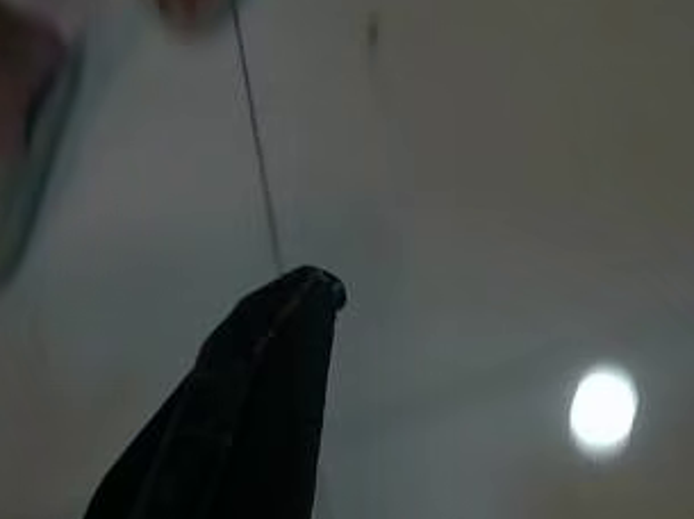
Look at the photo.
Tell me which of the surface at (285, 317) and the surface at (73, 96) sits nearer to the lens.
(A) the surface at (73, 96)
(B) the surface at (285, 317)
(B)

is the surface at (144, 194) nearer to camera compared to the surface at (180, 431)
(A) No
(B) Yes
(A)

Give me the range from the camera to the surface at (278, 87).
(A) 94.3 cm
(B) 347.5 cm
(C) 181.0 cm
(D) 49.1 cm
(A)

